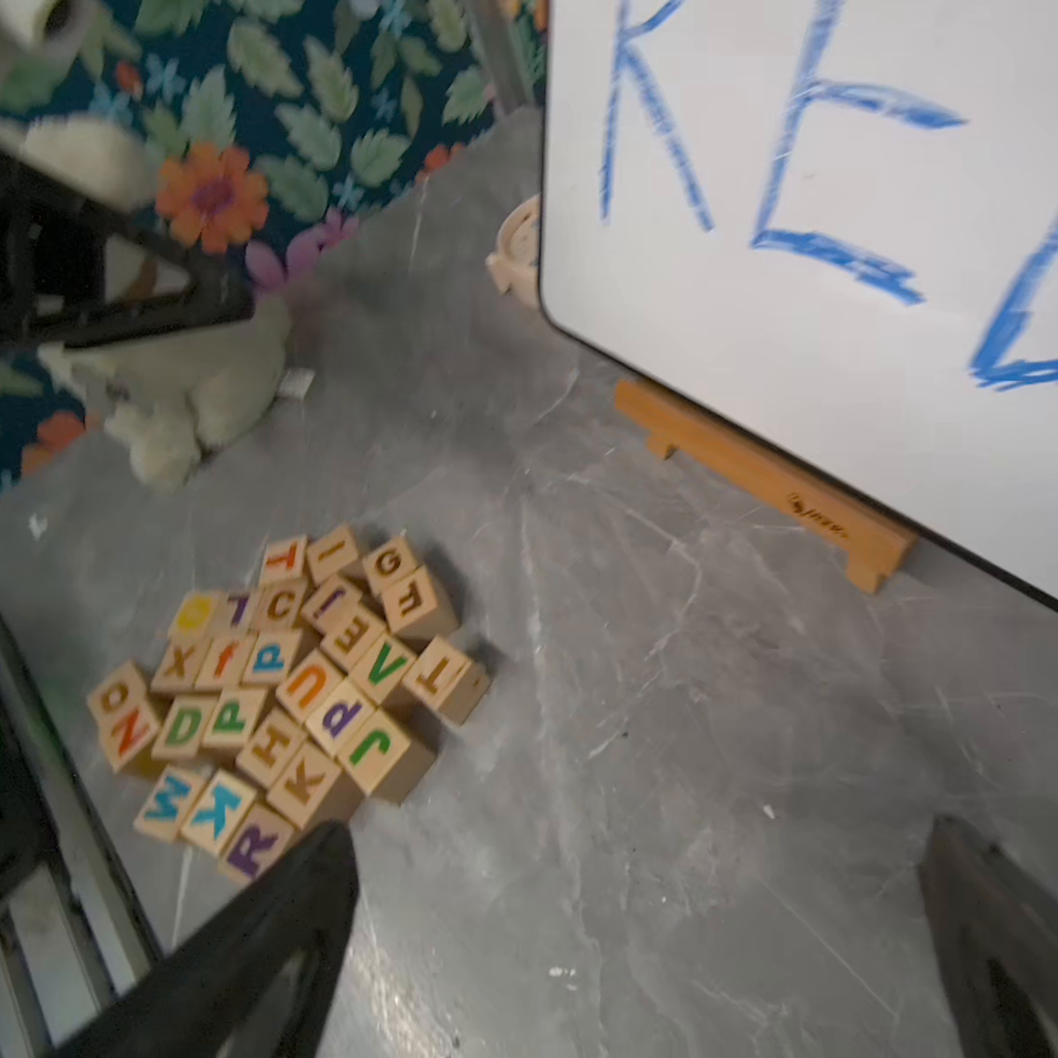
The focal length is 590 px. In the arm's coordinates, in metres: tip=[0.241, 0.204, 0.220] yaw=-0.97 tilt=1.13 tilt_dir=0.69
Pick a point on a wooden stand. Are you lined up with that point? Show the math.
Wooden stand: pixel (821, 504)
Going straight down, the gripper lands at: (708, 954)
Gap right in the image ≈ 0.076 m
Gap up in the image ≈ 0.173 m
Image right, in the arm's axes = (cos(yaw), sin(yaw)) = (cos(-0.97), sin(-0.97)) = (0.565, -0.825)
Image up, in the arm's axes = (-sin(yaw), cos(yaw)) = (0.825, 0.565)
Move = gap right × image right + gap up × image up = 0.076 × (0.565, -0.825) + 0.173 × (0.825, 0.565) = (0.186, 0.035) m
Goal = tip + move = (0.241, 0.204) + (0.186, 0.035) = (0.427, 0.239) m
Length of the move = √(0.186² + 0.035²) = 0.189 m
Lined up (within 0.02 m)? 0.189 ≥ 0.02, so no
